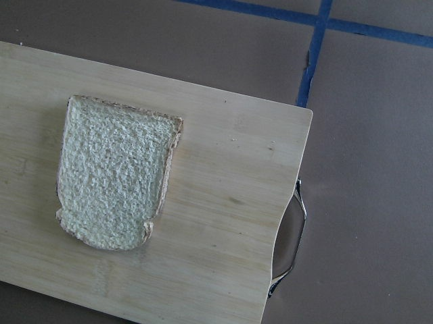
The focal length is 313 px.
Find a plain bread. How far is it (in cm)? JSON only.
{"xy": [115, 171], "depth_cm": 30.0}
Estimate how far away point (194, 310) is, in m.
0.304
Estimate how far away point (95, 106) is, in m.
0.299
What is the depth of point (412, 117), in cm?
29.2
